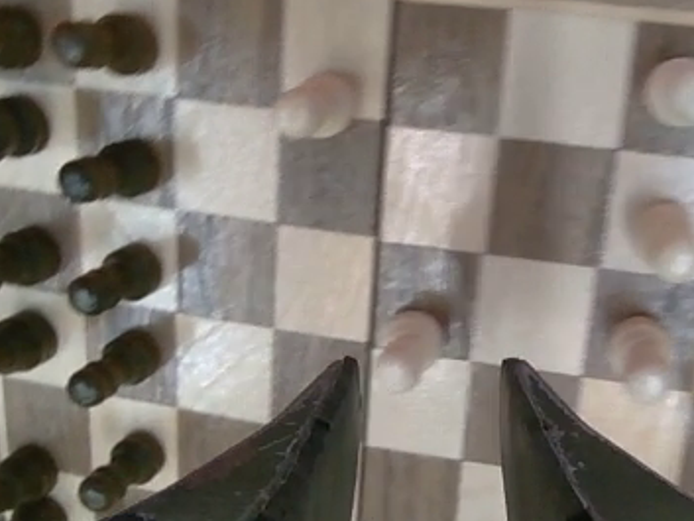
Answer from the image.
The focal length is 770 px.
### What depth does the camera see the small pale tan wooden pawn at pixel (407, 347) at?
192 millimetres

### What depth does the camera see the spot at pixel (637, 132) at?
181 millimetres

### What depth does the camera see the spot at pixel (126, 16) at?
211 millimetres

